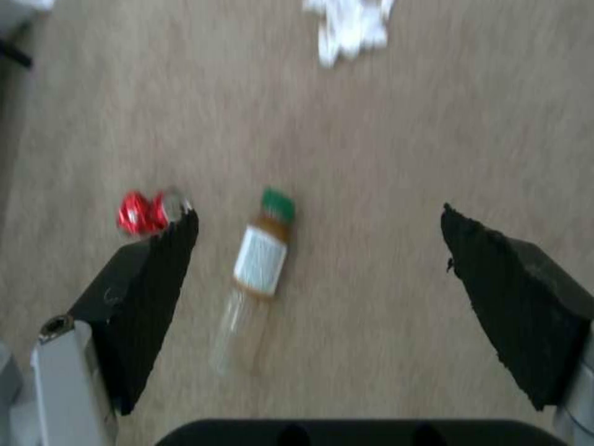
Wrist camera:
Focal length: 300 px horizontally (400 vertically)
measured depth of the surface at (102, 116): 57 cm
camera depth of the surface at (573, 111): 26 cm
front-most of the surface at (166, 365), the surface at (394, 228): The surface at (394, 228)
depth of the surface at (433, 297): 29 cm
